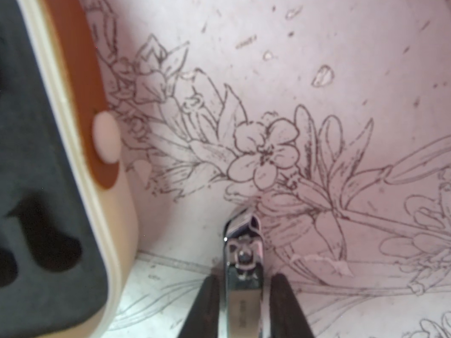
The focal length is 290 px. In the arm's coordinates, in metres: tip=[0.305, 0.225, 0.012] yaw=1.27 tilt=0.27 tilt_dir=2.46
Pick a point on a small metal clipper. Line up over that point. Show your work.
Small metal clipper: pixel (244, 305)
Where the gripper would land: (247, 293)
Offset right in the image ≈ -0.002 m
Offset up in the image ≈ 0.002 m
Image right, in the arm's axes = (cos(yaw), sin(yaw)) = (cos(1.27), sin(1.27)) = (0.296, 0.955)
Image up, in the arm's axes = (-sin(yaw), cos(yaw)) = (-0.955, 0.296)
Move = offset right * image right + offset up * image up = -0.002 * (0.296, 0.955) + 0.002 * (-0.955, 0.296) = (-0.003, -0.001) m
New position = tip + move = (0.305, 0.225) + (-0.003, -0.001) = (0.302, 0.224) m
Length of the move = sqrt((-0.003)^2 + (-0.001)^2) = 0.003 m
Lined up to begin with (within 0.02 m)? 0.003 < 0.02, so yes
